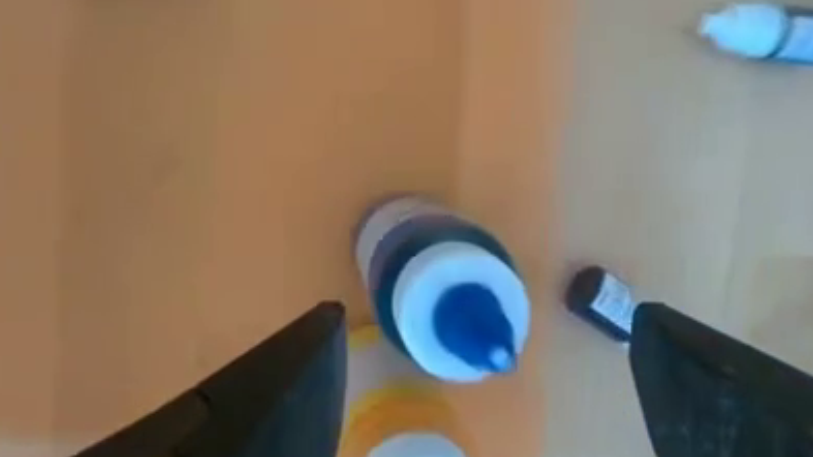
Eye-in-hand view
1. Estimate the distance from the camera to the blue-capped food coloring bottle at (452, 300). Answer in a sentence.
The blue-capped food coloring bottle at (452, 300) sits about 131 mm away.
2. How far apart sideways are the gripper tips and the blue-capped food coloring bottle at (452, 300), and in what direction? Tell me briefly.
Just about 4 mm to the left.
